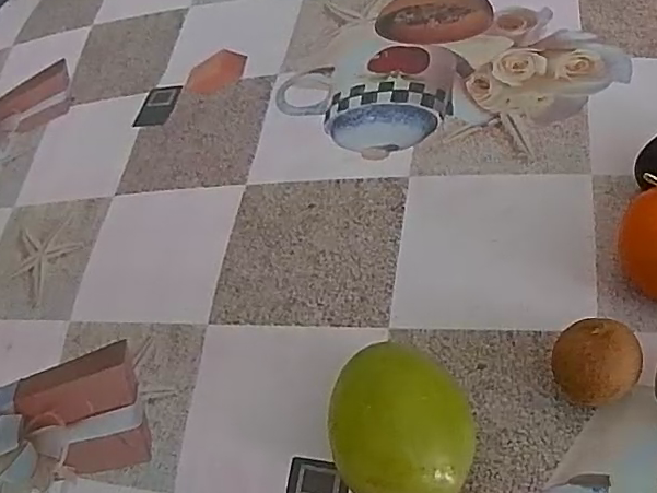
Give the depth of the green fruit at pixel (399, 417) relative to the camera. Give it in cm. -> I'd estimate 16.7 cm.
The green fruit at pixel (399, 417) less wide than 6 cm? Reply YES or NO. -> YES.
